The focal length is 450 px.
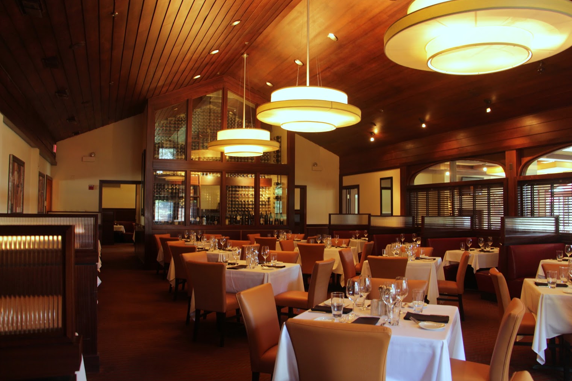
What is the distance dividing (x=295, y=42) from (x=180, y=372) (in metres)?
6.98

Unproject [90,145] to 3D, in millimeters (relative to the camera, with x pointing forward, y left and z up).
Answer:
(13084, 5661, 1306)

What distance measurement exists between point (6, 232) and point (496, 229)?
9.84 meters

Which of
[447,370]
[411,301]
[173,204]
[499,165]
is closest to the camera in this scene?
[447,370]

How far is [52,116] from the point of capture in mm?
9788

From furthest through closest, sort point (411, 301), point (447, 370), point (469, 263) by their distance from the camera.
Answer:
point (469, 263)
point (411, 301)
point (447, 370)

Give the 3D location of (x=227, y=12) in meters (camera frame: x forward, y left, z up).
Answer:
(7.02, 0.91, 2.77)

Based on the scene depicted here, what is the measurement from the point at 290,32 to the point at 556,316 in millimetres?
6878

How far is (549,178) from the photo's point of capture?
8.56 metres

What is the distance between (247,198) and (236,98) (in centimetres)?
271

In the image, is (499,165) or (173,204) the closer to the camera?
(499,165)

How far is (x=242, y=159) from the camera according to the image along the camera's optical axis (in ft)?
39.7

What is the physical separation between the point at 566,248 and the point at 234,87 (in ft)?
28.1

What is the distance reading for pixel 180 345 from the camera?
16.2ft

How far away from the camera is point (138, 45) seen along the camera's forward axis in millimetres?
6914

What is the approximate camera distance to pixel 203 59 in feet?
30.5

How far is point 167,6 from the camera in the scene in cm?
580

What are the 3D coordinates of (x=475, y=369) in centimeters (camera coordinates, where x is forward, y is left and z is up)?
(273, -114, -109)

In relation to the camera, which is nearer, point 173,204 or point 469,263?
point 469,263

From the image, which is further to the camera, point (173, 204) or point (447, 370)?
point (173, 204)

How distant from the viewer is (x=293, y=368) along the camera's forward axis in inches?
102

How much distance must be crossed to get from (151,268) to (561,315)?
30.4 ft

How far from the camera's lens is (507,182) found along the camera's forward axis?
30.8 ft
